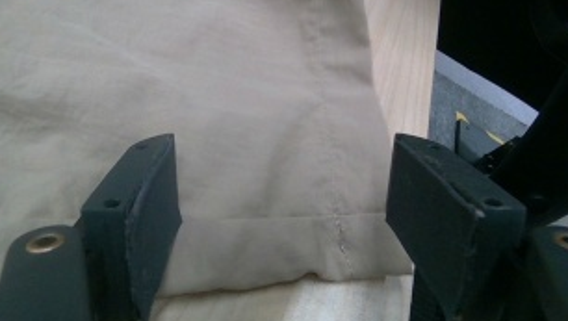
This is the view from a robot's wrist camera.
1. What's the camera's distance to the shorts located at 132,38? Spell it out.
Twelve centimetres
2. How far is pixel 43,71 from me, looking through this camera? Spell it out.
Nine centimetres
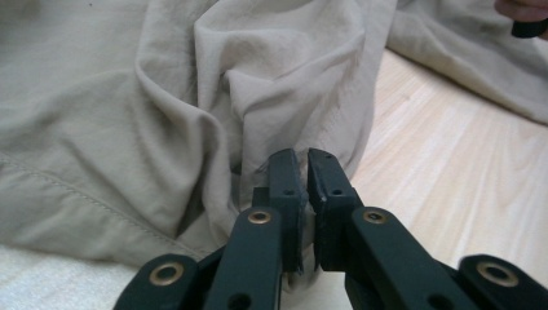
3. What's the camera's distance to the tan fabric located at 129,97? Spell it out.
Ten centimetres
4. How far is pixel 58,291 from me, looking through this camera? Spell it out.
Eight centimetres
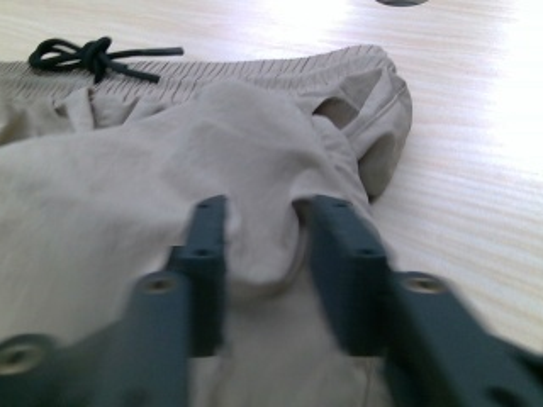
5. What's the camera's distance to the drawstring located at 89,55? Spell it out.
Twenty-five centimetres
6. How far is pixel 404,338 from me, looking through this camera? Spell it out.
Seven centimetres
